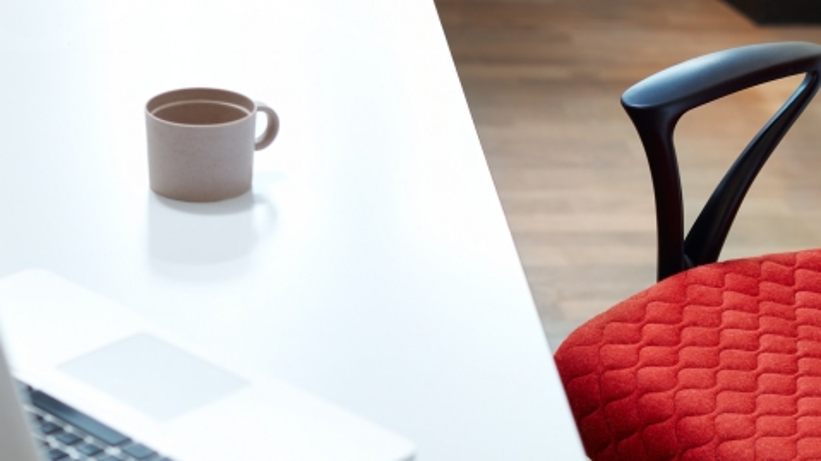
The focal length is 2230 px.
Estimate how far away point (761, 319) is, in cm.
205.5
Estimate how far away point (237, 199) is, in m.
1.792
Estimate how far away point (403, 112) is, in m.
1.953
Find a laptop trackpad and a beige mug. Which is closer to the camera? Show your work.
Laptop trackpad: at (153, 376), depth ≈ 150.7 cm
Beige mug: at (204, 143), depth ≈ 174.8 cm
Comparison: 150.7 < 174.8
Closer: laptop trackpad
